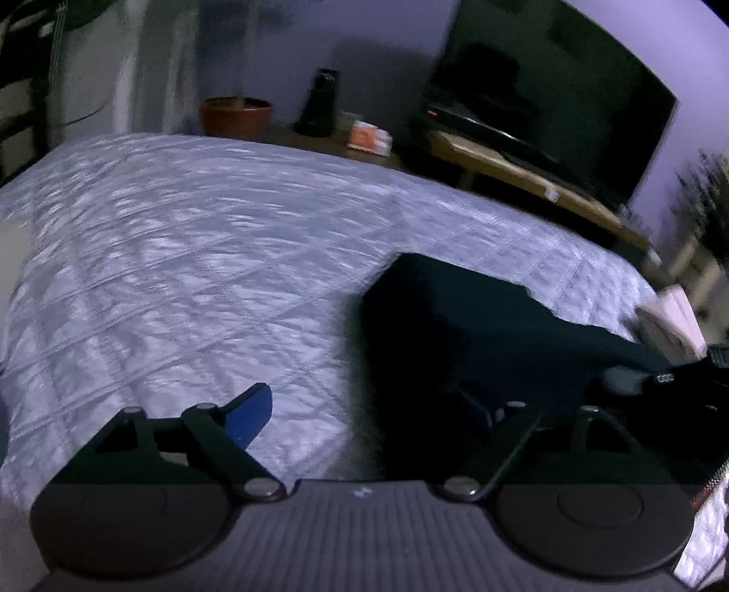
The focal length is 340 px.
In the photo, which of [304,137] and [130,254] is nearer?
[130,254]

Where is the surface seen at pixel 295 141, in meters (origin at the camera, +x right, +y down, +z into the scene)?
(-0.209, -0.560, 0.995)

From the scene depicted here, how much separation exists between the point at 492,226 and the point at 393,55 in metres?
0.974

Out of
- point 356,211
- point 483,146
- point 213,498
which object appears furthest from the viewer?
point 483,146

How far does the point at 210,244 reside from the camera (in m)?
0.300

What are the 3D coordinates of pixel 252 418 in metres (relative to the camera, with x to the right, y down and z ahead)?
(-0.037, 0.036, 0.109)

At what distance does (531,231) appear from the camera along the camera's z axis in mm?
546

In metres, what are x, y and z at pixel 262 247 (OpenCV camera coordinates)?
(-0.094, -0.065, 0.316)

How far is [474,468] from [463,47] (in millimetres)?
1158

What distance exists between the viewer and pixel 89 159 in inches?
15.14

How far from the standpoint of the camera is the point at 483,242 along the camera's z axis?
0.451m

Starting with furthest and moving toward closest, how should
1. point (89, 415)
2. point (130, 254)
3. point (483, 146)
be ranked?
1. point (483, 146)
2. point (130, 254)
3. point (89, 415)

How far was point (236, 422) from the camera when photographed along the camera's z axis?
99 millimetres

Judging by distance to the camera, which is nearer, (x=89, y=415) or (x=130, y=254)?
(x=89, y=415)

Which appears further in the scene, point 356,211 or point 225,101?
point 225,101

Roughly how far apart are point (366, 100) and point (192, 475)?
4.493 feet

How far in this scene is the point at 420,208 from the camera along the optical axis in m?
0.476

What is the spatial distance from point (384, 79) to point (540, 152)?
25.24 inches

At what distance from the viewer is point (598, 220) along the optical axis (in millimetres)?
1013

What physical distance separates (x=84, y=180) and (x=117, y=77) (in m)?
0.696

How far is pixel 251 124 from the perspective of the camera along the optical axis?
0.838 meters

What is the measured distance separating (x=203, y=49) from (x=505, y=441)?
1501 mm

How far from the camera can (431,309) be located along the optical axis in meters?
0.216
